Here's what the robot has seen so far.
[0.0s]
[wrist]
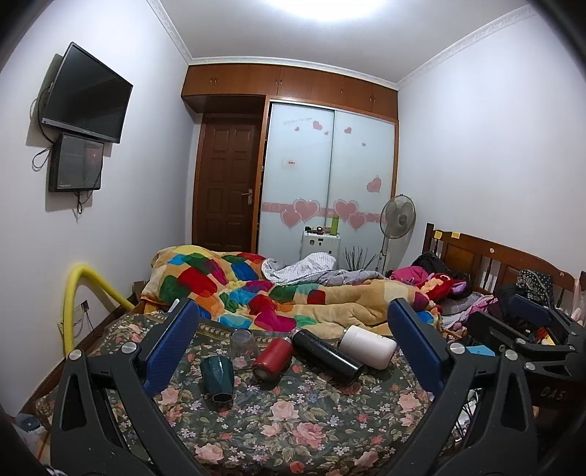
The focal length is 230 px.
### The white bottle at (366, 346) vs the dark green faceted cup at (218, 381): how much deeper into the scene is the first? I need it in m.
0.12 m

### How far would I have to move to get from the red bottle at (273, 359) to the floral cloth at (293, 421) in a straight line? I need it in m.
0.15 m

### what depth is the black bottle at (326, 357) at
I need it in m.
0.46 m

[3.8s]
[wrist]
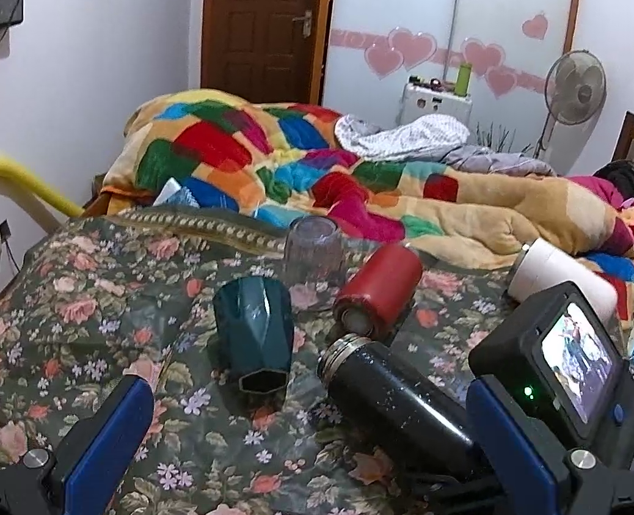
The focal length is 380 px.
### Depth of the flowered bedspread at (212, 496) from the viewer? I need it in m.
0.23 m

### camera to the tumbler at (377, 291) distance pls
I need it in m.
0.35 m

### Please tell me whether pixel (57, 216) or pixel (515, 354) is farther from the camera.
Pixel (57, 216)

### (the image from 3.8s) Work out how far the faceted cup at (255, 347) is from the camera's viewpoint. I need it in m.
0.29 m

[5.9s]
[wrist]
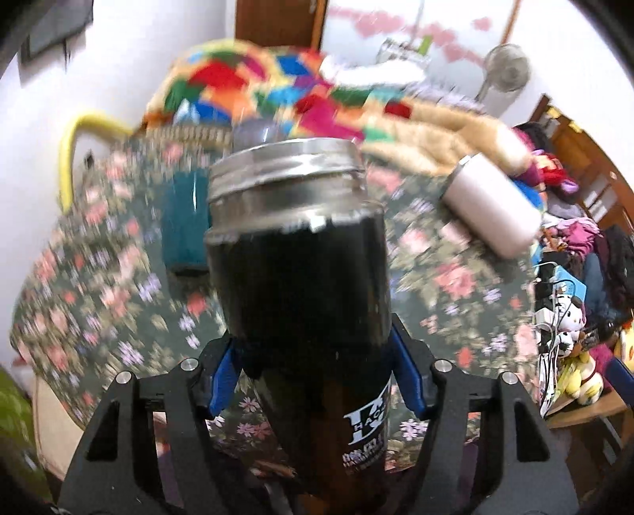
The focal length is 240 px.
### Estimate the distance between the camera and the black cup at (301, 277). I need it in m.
0.07 m

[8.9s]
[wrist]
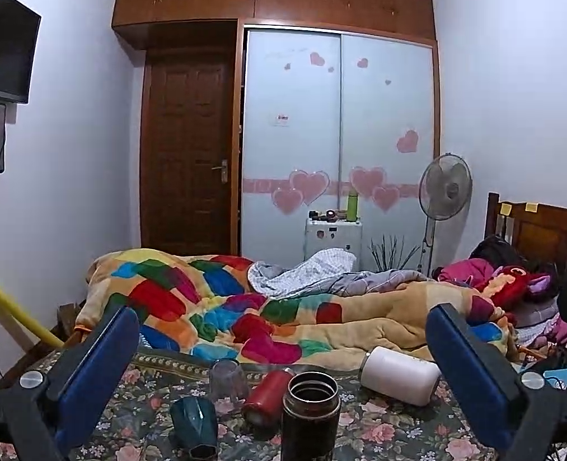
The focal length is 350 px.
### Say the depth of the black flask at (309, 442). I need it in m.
0.31 m

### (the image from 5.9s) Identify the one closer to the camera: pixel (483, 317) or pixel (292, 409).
Pixel (292, 409)

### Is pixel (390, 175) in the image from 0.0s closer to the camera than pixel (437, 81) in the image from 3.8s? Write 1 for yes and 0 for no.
0

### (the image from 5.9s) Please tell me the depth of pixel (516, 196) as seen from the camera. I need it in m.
0.22 m

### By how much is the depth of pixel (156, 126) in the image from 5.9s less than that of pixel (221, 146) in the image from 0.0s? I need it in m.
2.19 m

